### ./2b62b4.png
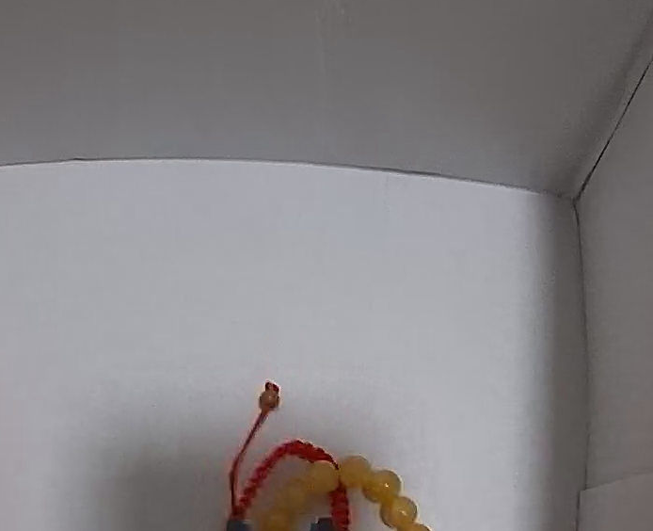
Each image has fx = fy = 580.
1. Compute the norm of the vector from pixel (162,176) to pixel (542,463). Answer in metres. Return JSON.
{"answer_m": 0.178}
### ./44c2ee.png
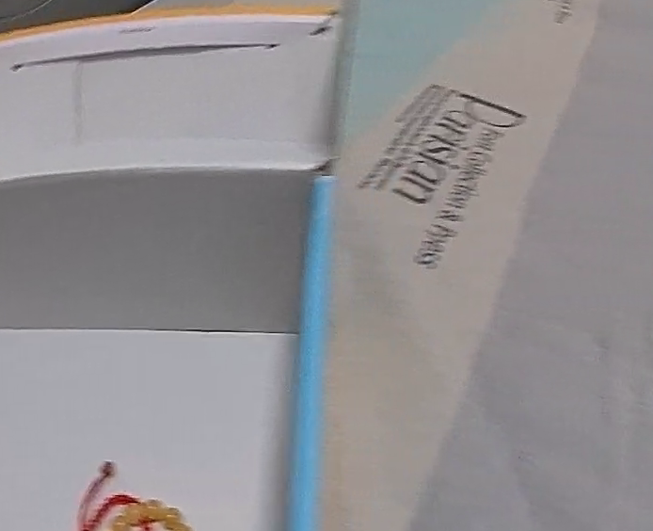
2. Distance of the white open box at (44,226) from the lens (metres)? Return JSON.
{"answer_m": 0.283}
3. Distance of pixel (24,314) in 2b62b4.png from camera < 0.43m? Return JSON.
{"answer": true}
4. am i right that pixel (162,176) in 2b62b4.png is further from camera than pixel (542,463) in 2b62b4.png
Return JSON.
{"answer": true}
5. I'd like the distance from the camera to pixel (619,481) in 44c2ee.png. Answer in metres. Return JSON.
{"answer_m": 0.275}
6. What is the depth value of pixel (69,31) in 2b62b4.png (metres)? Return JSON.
{"answer_m": 0.171}
